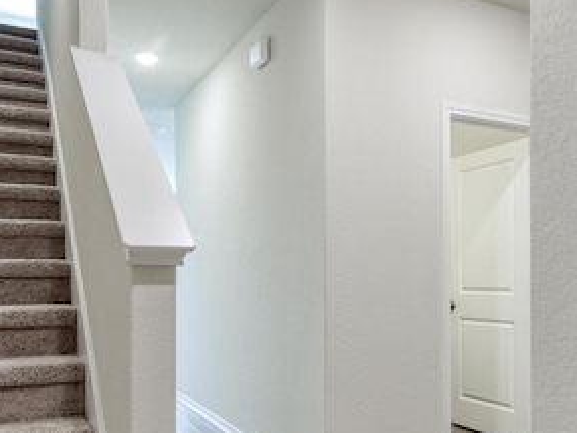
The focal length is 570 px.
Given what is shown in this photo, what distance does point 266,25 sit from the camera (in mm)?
3501

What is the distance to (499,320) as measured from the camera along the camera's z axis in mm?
3803

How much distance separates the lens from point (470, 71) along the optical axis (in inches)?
126

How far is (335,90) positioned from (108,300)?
166 centimetres

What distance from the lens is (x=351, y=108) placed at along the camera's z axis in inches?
113

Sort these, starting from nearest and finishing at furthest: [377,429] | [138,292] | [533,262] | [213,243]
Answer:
1. [138,292]
2. [533,262]
3. [377,429]
4. [213,243]

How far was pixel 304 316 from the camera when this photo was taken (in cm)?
289

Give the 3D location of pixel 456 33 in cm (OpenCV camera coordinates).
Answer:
(91, -97, 319)

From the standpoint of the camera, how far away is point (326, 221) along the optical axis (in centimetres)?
276

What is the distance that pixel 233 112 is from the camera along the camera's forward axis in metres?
3.97

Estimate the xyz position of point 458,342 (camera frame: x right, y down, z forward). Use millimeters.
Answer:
(1269, 951, 4126)

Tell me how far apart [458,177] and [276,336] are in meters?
2.01

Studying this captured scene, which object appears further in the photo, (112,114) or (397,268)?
(397,268)

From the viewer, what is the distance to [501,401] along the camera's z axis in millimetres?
3677

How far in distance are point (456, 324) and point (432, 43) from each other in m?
2.06

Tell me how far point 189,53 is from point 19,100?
3.89ft

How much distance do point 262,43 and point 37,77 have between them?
1440mm

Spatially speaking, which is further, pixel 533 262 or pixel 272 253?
pixel 272 253

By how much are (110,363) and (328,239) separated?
141 centimetres

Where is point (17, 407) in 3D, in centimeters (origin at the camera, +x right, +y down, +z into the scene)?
(-87, 62, 181)

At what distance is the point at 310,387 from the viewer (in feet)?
9.19

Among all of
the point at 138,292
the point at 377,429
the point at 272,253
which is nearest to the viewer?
the point at 138,292

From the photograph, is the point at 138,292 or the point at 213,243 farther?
the point at 213,243
